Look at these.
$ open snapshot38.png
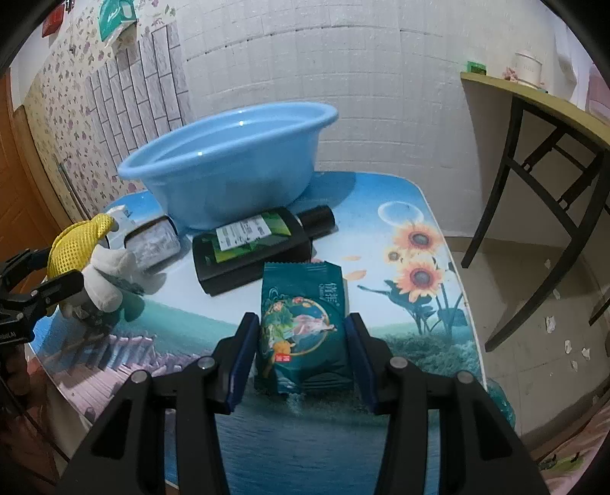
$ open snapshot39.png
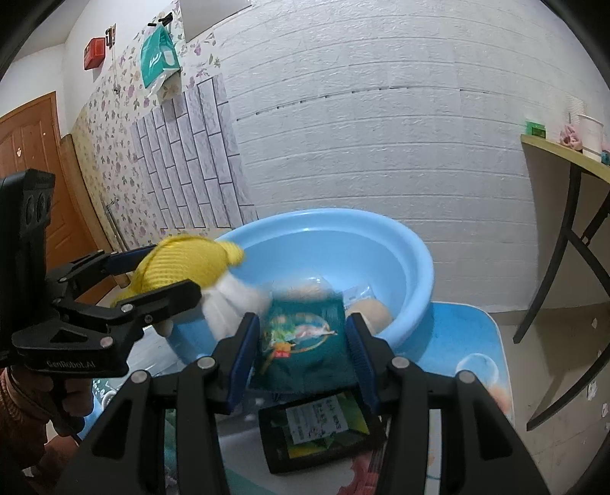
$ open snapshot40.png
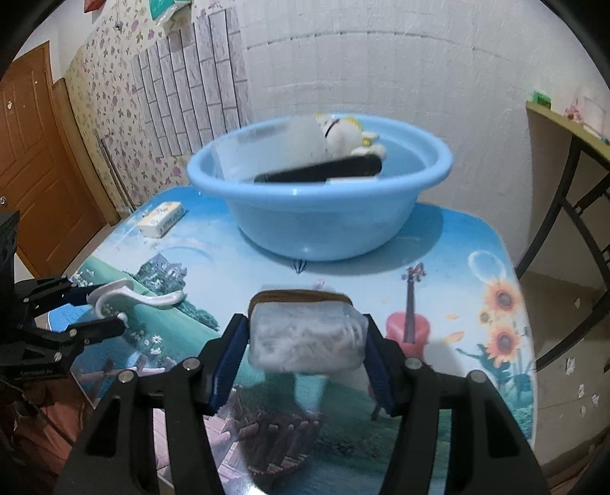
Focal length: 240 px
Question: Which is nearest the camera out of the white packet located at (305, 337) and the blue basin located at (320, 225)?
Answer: white packet

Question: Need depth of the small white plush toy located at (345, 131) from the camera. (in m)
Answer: 0.240

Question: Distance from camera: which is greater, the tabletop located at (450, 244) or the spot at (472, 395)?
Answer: tabletop located at (450, 244)

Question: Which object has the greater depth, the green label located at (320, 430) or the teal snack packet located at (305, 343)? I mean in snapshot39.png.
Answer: green label

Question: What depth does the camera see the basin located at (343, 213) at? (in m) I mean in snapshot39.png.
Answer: 0.296

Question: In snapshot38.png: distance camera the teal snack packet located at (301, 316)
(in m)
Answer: 0.122

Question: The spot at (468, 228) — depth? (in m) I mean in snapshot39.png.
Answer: 0.584

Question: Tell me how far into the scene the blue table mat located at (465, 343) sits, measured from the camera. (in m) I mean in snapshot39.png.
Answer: 0.189

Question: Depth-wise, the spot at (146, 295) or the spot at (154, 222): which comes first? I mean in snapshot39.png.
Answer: spot at (146, 295)

